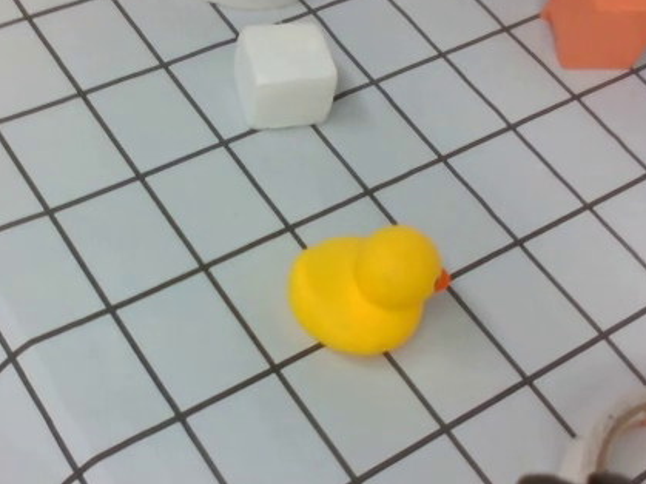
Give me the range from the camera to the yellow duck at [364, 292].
about 328mm
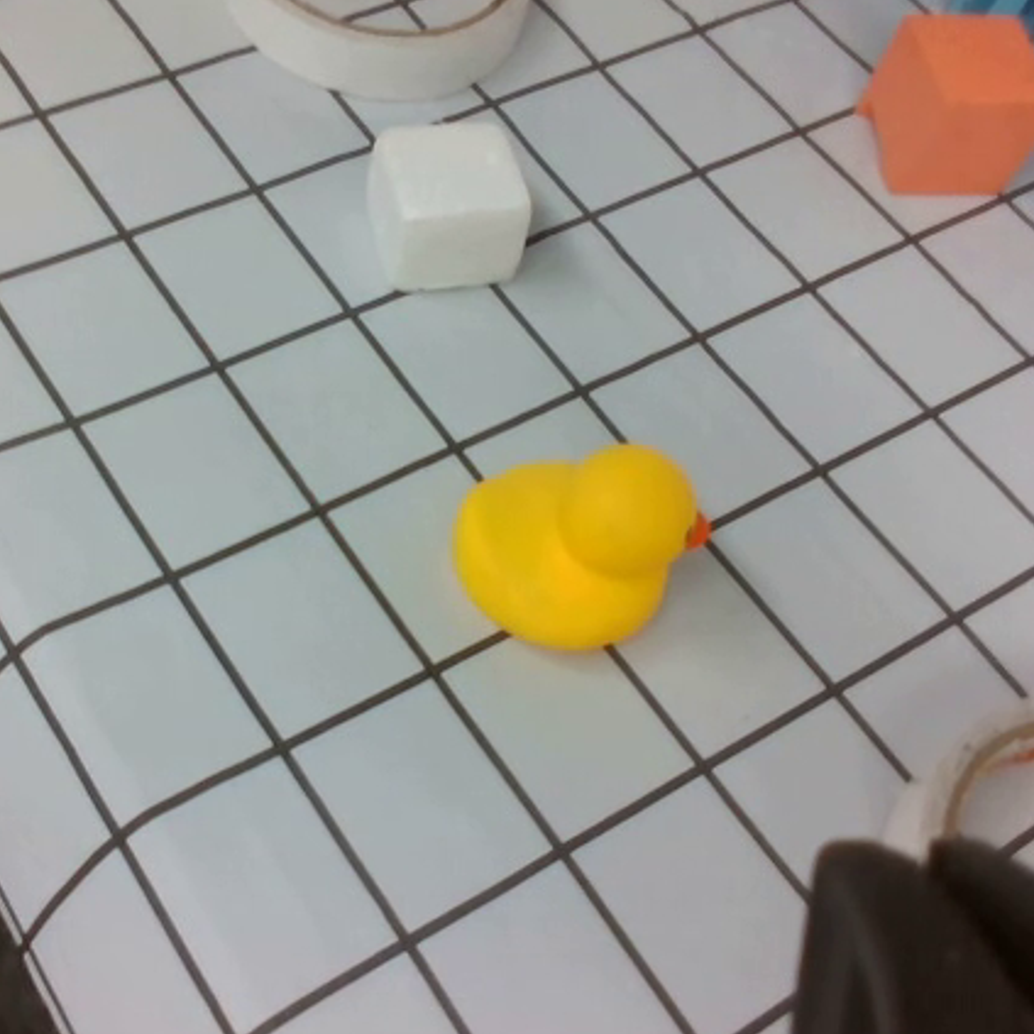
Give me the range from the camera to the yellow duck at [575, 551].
about 327mm
